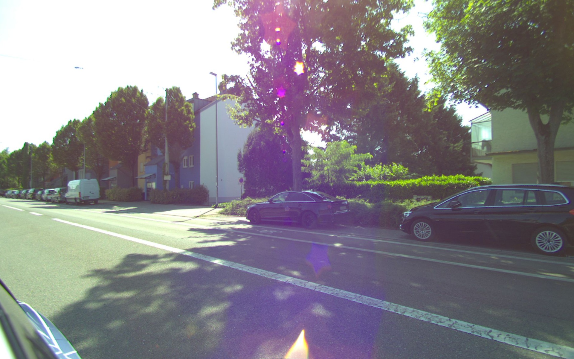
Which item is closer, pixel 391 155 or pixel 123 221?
pixel 123 221

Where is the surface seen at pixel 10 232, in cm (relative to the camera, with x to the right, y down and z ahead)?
(-964, 185, 1055)

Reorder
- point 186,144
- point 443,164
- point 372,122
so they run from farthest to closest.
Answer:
point 443,164 → point 372,122 → point 186,144

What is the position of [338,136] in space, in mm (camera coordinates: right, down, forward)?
(6621, -4832, 35056)

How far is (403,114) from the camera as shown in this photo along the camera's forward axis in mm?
35817

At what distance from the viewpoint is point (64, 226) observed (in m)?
12.1

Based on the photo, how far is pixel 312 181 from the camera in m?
19.3

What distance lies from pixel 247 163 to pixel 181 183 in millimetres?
14454

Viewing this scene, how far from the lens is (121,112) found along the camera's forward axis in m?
33.2

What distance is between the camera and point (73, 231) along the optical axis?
34.3 ft

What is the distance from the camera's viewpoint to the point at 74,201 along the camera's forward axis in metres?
32.1

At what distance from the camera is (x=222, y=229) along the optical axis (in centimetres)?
1140

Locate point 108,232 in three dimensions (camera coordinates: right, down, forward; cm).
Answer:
(-577, 175, 991)

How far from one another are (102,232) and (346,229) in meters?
8.52

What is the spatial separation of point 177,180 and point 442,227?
85.1 ft

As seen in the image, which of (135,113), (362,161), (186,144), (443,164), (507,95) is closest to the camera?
(507,95)

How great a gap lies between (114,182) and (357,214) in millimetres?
37328

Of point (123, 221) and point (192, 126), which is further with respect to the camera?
point (192, 126)

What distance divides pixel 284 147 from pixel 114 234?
13.9m

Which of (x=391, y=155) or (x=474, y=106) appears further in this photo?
(x=391, y=155)

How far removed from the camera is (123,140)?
32929mm

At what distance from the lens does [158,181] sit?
3173cm

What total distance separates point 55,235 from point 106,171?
4401 cm
